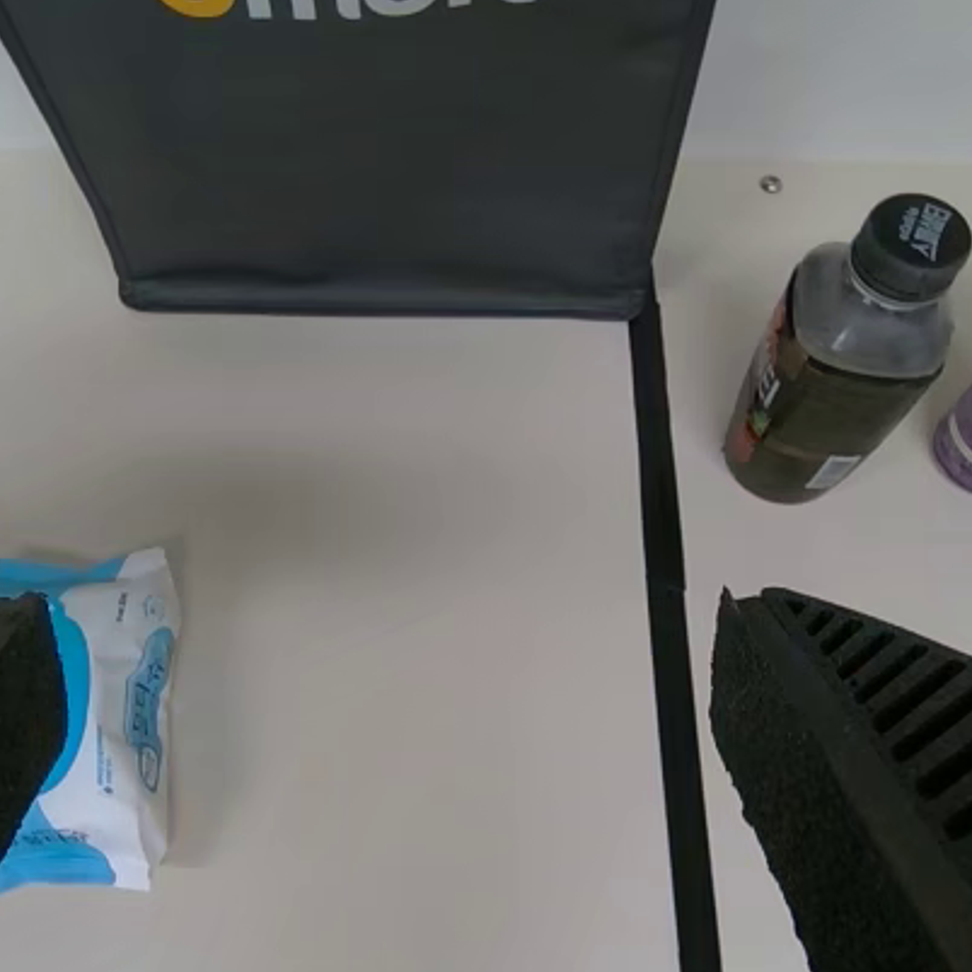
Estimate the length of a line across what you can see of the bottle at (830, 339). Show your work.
Real size ≈ 6.8 cm
Opposite edges: (775, 315), (928, 383)
Size in the image = √((928 − 775)² + (383 − 315)²) = 167 px
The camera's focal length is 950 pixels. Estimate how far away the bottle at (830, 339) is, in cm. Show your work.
Distance = focal length × real size / size in the image = 950 × 6.8 / 167 = 38.7 cm
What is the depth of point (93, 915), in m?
0.406
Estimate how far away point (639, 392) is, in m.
0.520
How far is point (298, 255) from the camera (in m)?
0.499
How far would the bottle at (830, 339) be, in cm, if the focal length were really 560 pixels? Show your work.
Distance = focal length × real size / size in the image = 560 × 6.8 / 167 = 22.8 cm
